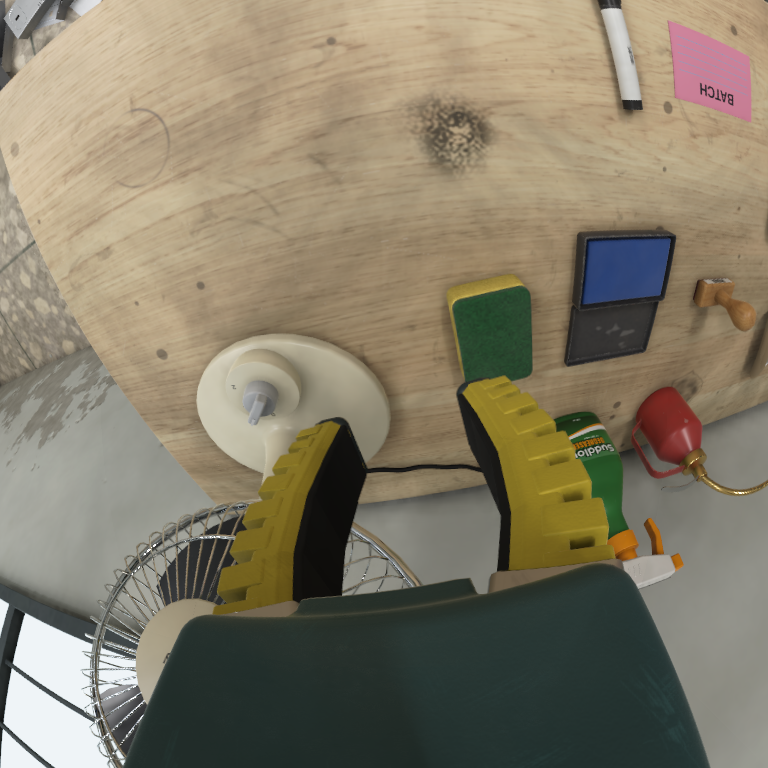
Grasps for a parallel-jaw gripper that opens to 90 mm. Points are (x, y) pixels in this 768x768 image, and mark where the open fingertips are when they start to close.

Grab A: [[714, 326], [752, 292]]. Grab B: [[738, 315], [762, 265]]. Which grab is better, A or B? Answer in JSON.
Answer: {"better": "A", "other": "slips"}

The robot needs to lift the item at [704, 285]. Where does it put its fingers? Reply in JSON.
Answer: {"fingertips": [[728, 326], [741, 287]]}

